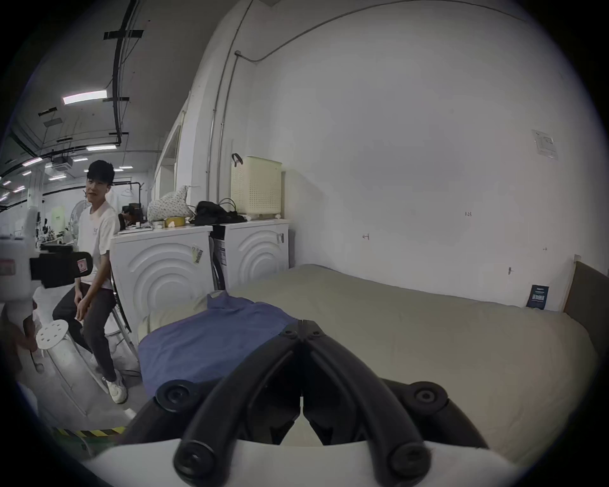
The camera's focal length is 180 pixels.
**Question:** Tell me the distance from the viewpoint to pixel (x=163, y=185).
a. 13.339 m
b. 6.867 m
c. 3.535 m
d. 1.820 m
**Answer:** c.

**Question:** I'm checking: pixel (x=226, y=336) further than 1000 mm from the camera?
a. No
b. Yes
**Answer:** a.

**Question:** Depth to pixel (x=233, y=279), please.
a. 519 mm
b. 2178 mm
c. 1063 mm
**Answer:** c.

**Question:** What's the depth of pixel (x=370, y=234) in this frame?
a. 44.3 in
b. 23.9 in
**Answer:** a.

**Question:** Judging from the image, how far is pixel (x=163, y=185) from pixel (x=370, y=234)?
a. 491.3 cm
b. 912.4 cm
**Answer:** a.

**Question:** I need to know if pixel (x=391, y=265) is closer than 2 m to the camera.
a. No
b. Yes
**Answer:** b.

